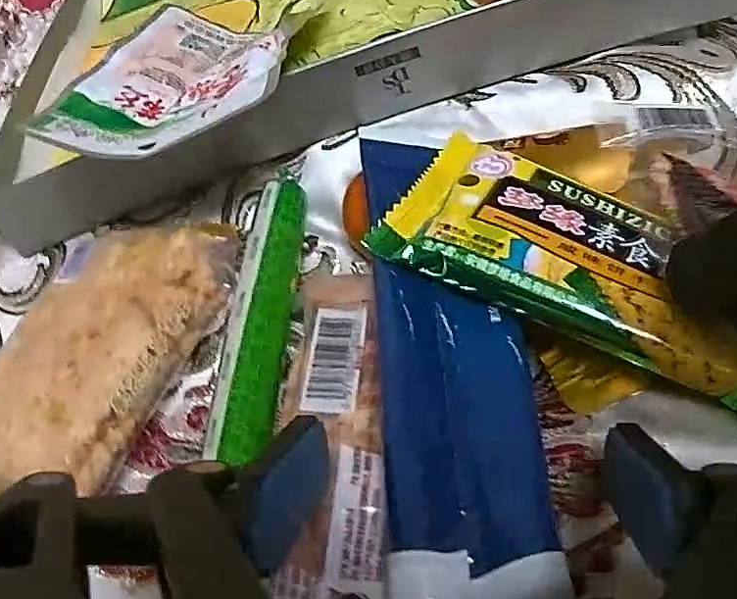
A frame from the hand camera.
1. What distance is the spot at pixel 375,119 from the camera at? Roughly is fine.
267 millimetres
2. Depth to the spot at pixel 197,80, please. Roughly is fine.
263 millimetres
3. Which of these is closer to the viewer: the spot at pixel 221,229 or the spot at pixel 575,560?
the spot at pixel 575,560
4. Need depth of the spot at pixel 582,537 from the camera. Roughly is fine.
160 millimetres
5. What's the z-distance of the spot at pixel 83,480 from the camera? Roughly is fine.
177 millimetres
